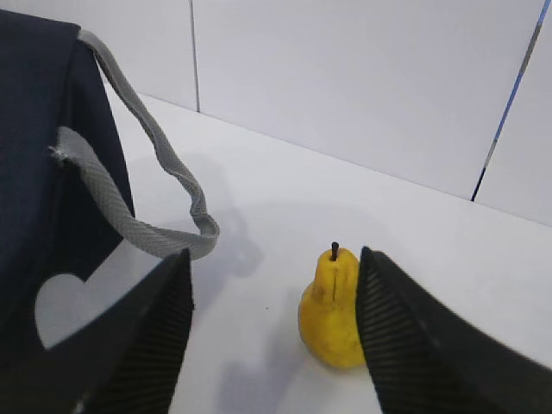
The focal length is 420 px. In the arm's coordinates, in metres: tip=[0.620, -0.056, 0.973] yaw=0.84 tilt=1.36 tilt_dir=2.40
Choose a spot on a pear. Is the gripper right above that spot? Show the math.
Pear: pixel (332, 305)
Spot straight below the gripper: below the picture
Gap right in the picture ~ 0.049 m
Gap up in the picture ~ 0.095 m
Picture right, in the arm's axes = (cos(yaw), sin(yaw)) = (cos(0.84), sin(0.84)) = (0.667, 0.745)
Picture up, in the arm's axes = (-sin(yaw), cos(yaw)) = (-0.745, 0.667)
Move = gap right * picture right + gap up * picture up = 0.049 * (0.667, 0.745) + 0.095 * (-0.745, 0.667) = (-0.038, 0.100) m
Goal = tip + move = (0.620, -0.056) + (-0.038, 0.100) = (0.582, 0.044) m
Distance to move = sqrt((-0.038)**2 + 0.100**2) = 0.107 m
Lined up (within 0.02 m)? 0.107 >= 0.02, so no
